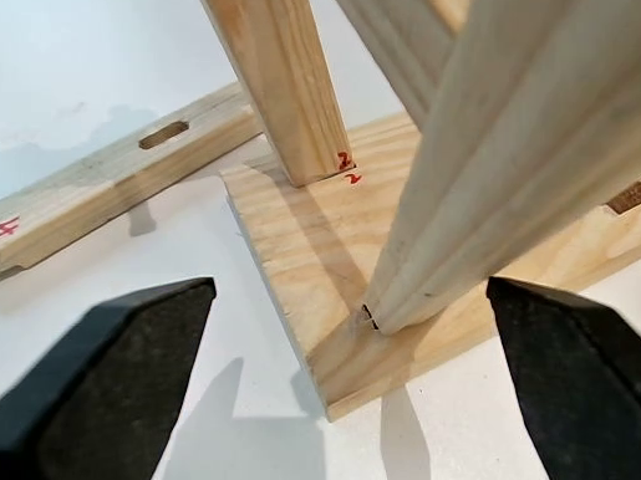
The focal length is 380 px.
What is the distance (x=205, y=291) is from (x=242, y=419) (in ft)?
0.284

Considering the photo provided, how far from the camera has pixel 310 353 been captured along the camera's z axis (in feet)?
0.493

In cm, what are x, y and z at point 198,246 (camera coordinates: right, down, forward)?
(-6.6, 0.4, 21.2)

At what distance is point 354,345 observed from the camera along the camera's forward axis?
0.151 meters

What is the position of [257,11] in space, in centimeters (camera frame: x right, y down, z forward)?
(-2.3, -8.3, 14.7)

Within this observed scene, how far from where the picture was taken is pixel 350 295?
163 millimetres

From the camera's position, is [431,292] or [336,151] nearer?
[431,292]

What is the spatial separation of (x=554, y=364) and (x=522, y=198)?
0.107 ft

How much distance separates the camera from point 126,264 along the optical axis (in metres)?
0.208

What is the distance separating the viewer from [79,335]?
0.066 metres

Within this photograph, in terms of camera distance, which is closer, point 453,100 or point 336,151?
point 453,100

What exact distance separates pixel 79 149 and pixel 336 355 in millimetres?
224

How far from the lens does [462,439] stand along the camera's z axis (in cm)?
14.7

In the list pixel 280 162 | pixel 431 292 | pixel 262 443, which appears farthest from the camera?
pixel 280 162

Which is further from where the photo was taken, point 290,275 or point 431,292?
point 290,275

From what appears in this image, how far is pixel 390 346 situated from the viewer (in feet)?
0.489

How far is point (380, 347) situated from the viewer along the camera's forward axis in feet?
0.489

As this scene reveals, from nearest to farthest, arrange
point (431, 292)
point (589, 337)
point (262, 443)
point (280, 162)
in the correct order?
point (589, 337)
point (431, 292)
point (262, 443)
point (280, 162)

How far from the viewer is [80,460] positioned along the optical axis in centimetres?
5.7

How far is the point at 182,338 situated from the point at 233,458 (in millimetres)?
91

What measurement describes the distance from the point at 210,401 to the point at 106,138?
197mm

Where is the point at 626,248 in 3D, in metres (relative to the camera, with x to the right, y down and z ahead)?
(0.145, 0.004, 0.169)

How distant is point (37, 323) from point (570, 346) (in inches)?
8.78
